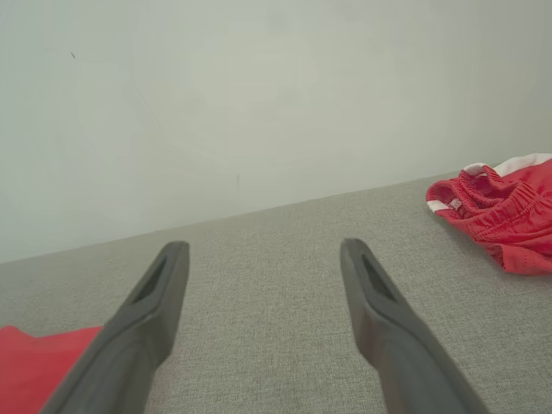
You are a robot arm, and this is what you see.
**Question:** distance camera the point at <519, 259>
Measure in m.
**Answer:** about 0.249 metres

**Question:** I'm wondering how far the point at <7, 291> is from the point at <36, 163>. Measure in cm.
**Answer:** about 29.9 centimetres

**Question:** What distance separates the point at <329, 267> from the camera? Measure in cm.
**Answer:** about 31.7 centimetres

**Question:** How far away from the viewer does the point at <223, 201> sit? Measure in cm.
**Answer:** about 65.7 centimetres

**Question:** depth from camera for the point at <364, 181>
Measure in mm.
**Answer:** about 632 millimetres

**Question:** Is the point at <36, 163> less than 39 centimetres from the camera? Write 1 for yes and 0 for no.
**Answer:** 0

